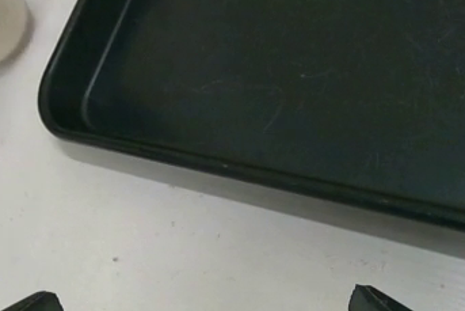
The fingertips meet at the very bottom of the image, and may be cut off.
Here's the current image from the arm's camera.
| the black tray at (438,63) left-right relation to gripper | right |
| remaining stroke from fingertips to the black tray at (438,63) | 13.0cm |
